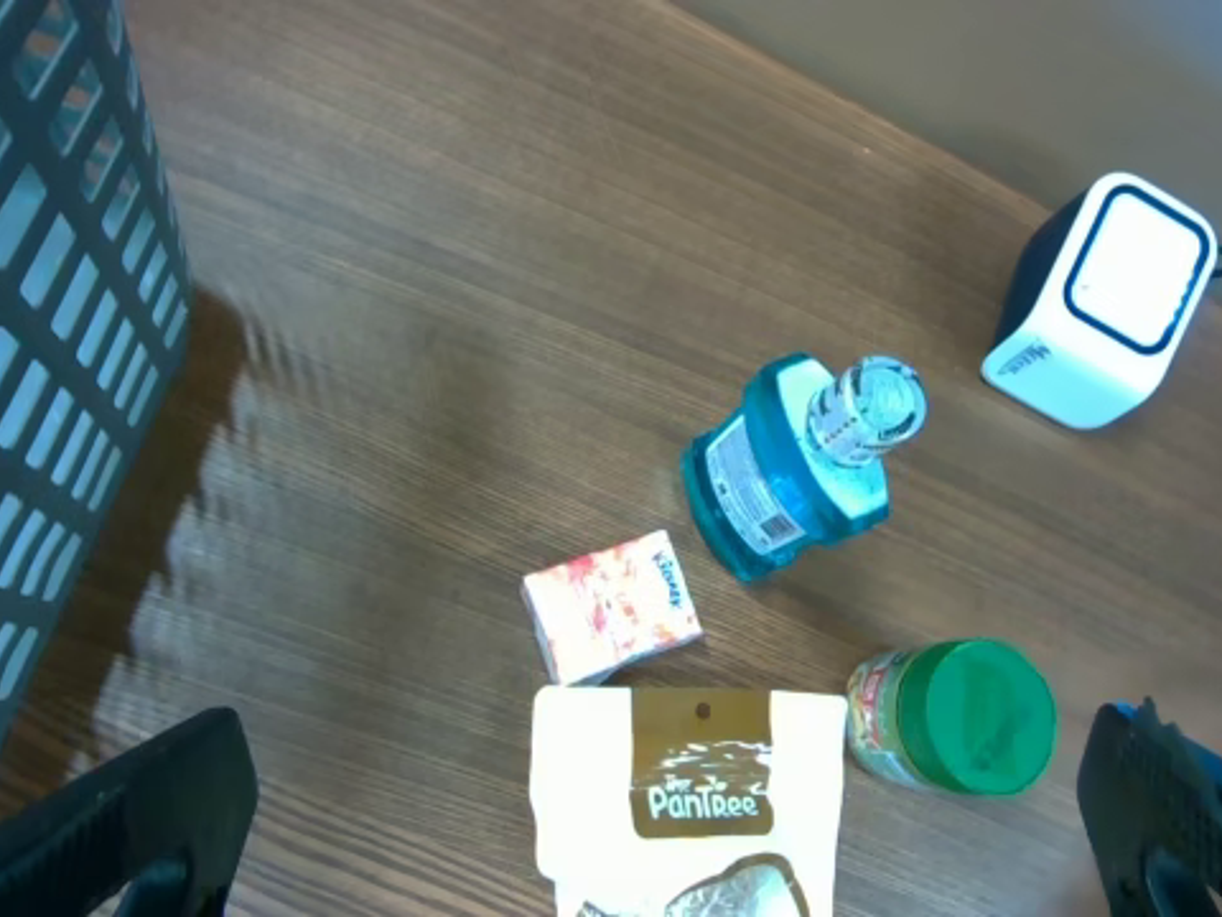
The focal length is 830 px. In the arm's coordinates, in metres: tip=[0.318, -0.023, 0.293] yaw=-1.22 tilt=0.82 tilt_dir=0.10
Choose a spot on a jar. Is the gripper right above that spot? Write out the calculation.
Jar: at (955, 724)
Where the gripper would land: (491, 742)
Error right in the picture ≈ 0.187 m
Error up in the picture ≈ 0.010 m
Picture right, in the arm's axes = (cos(yaw), sin(yaw)) = (cos(-1.22), sin(-1.22)) = (0.344, -0.939)
Picture up, in the arm's axes = (-sin(yaw), cos(yaw)) = (0.939, 0.344)
Move = error right × picture right + error up × picture up = 0.187 × (0.344, -0.939) + 0.010 × (0.939, 0.344) = (0.074, -0.172) m
New position = tip + move = (0.318, -0.023) + (0.074, -0.172) = (0.392, -0.195) m
Distance to move = √(0.074² + (-0.172)²) = 0.187 m
Lined up (within 0.02 m)? 0.187 ≥ 0.02, so no
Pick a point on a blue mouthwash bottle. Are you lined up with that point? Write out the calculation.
Blue mouthwash bottle: at (780, 469)
Where the gripper would land: (491, 742)
Error right in the picture ≈ 0.094 m
Error up in the picture ≈ 0.103 m
Picture right, in the arm's axes = (cos(yaw), sin(yaw)) = (cos(-1.22), sin(-1.22)) = (0.344, -0.939)
Picture up, in the arm's axes = (-sin(yaw), cos(yaw)) = (0.939, 0.344)
Move = error right × picture right + error up × picture up = 0.094 × (0.344, -0.939) + 0.103 × (0.939, 0.344) = (0.129, -0.053) m
New position = tip + move = (0.318, -0.023) + (0.129, -0.053) = (0.447, -0.076) m
Distance to move = √(0.129² + (-0.053)²) = 0.139 m
Lined up (within 0.02 m)? 0.139 ≥ 0.02, so no
